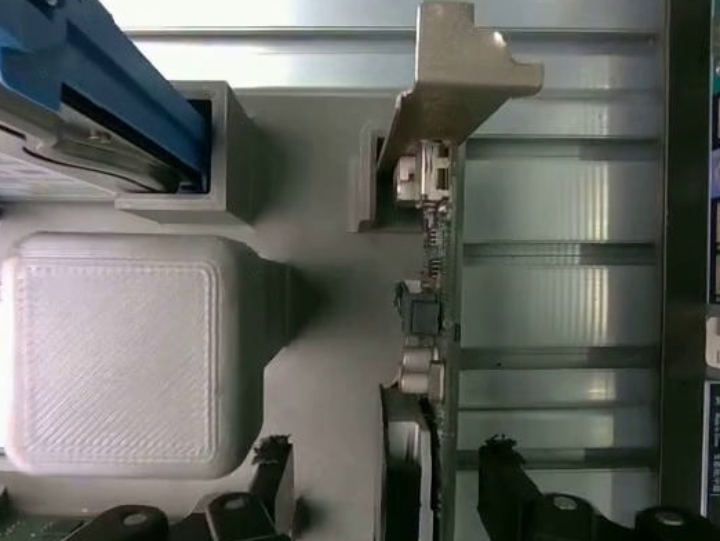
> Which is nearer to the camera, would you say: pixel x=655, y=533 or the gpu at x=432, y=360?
pixel x=655, y=533
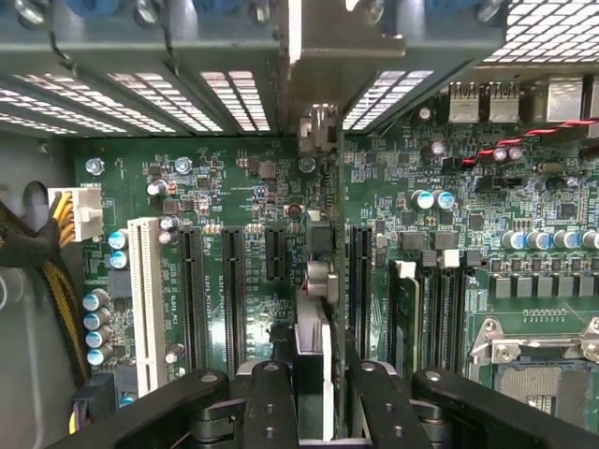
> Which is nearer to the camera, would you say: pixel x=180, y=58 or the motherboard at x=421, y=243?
pixel x=180, y=58
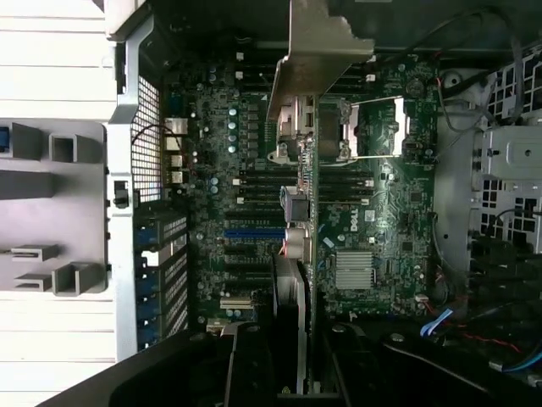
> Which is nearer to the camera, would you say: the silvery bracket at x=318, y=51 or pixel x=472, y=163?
silvery bracket at x=318, y=51
